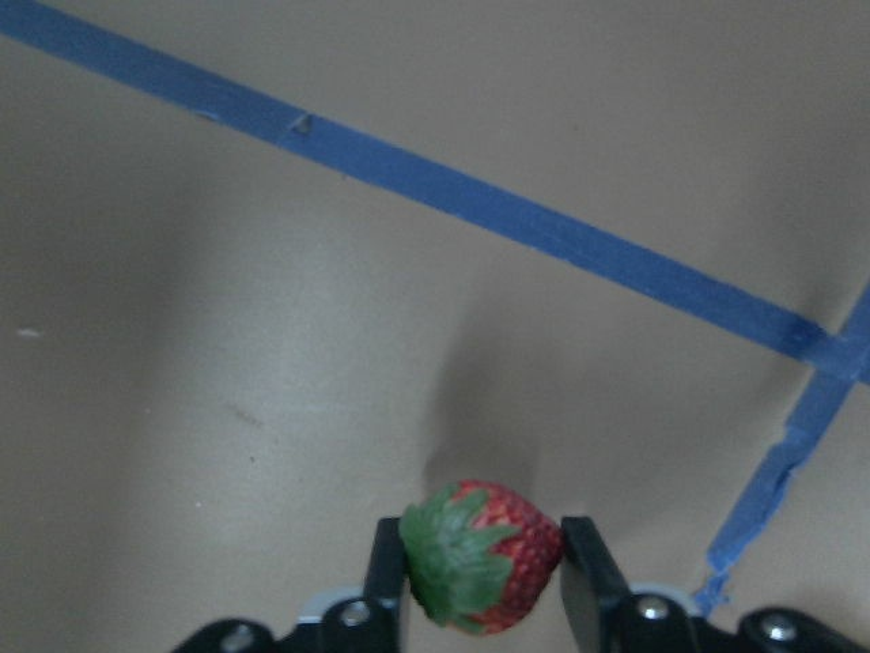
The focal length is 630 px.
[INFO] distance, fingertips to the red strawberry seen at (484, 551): 3 centimetres
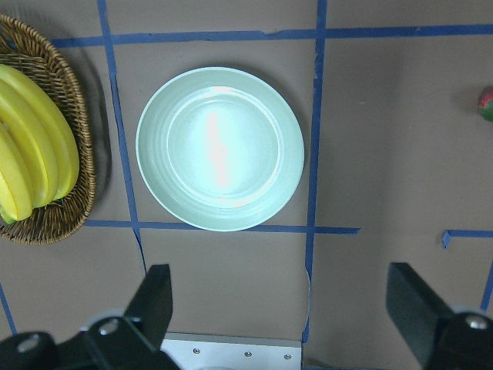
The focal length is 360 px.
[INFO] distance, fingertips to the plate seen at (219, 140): 29 centimetres
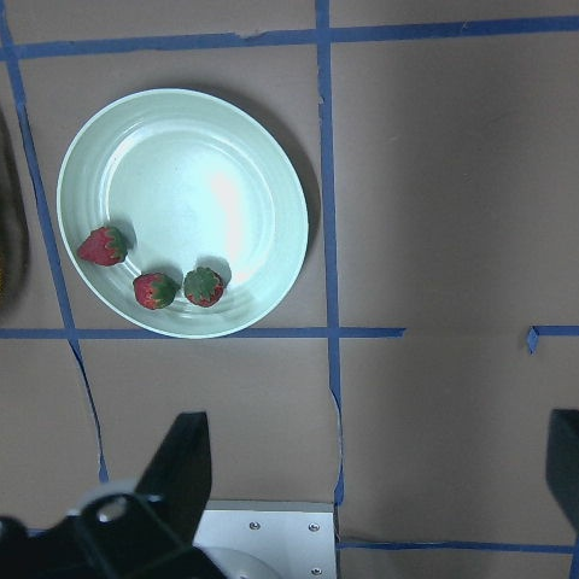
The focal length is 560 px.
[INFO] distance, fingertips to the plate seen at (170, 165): 34 centimetres
